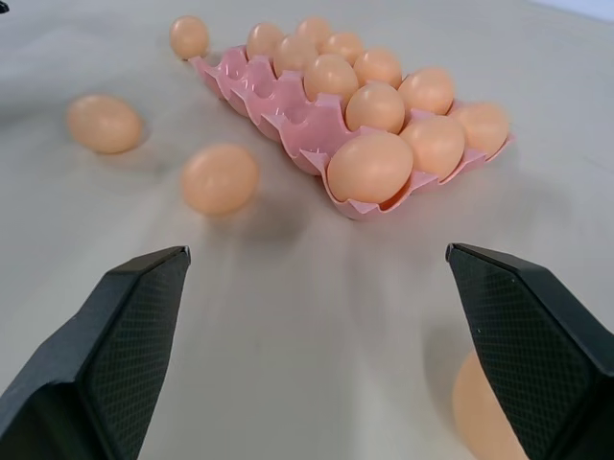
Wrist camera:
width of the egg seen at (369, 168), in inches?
Approx. 1.8 inches
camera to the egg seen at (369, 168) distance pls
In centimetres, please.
Approx. 20.2 centimetres
